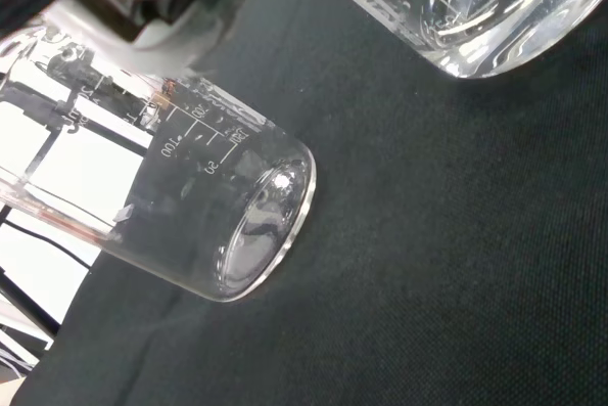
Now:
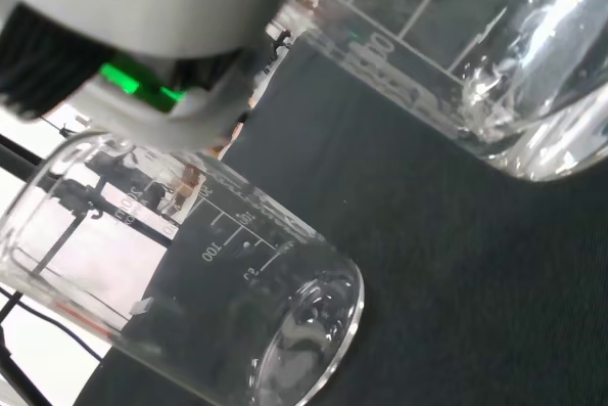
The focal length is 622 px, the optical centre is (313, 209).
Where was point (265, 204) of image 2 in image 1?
[213, 94]
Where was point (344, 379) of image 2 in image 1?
[298, 253]
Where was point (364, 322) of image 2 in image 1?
[315, 201]
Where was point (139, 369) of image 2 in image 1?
[124, 271]
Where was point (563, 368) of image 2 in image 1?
[474, 215]
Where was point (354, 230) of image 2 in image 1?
[310, 119]
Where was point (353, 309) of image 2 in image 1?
[305, 190]
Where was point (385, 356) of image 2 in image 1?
[332, 228]
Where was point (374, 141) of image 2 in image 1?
[330, 31]
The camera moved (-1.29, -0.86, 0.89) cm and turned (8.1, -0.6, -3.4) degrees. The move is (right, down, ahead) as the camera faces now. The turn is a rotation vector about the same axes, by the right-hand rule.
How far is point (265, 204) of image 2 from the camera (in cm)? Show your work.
Match in image 1: (213, 94)
Lens distortion: small
Without the rotation = (213, 94) rotated by (-8.1, 0.6, 3.4) degrees = (226, 178)
Parallax in x = 226 - 265 = -39 px
Pixels from centre = 226 - 313 = -87 px
Depth = (focal length × move right - pixels from centre × move ahead) / parallax = (622 × (-1.29) - (-87) × 0.89) / (-39) = (-802.38 - (-77.43)) / (-39) = -724.95 / (-39) = 18.6 cm
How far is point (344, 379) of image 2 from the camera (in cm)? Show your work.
Match in image 1: (298, 253)
Lens distortion: small
Without the rotation = (298, 253) rotated by (-8.1, 0.6, 3.4) degrees = (299, 342)
Parallax in x = 299 - 344 = -45 px
Pixels from centre = 299 - 313 = -14 px
Depth = (focal length × move right - pixels from centre × move ahead) / parallax = (622 × (-1.29) - (-14) × 0.89) / (-45) = (-802.38 - (-12.46)) / (-45) = -789.92 / (-45) = 17.6 cm
